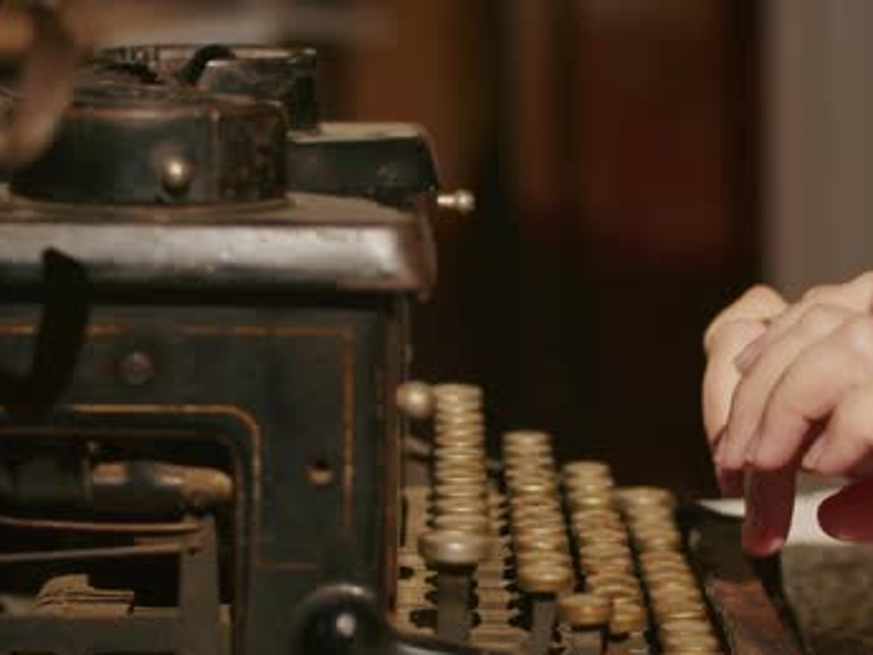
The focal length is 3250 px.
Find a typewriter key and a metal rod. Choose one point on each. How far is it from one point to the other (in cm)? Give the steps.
Typewriter key: at (454, 577), depth ≈ 80.4 cm
Metal rod: at (31, 522), depth ≈ 79.4 cm
Gap in the image plane ≈ 10.4 cm
Depth gap = 80.4 - 79.4 = 1.0 cm
Total distance = √(gap in the image plane² + depth gap²) = √(10.4² + 1.0²) = 10.4 cm
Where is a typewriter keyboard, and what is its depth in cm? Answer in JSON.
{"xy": [580, 567], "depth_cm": 89.9}
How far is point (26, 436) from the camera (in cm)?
76.8
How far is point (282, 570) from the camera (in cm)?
76.6
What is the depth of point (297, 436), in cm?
76.4
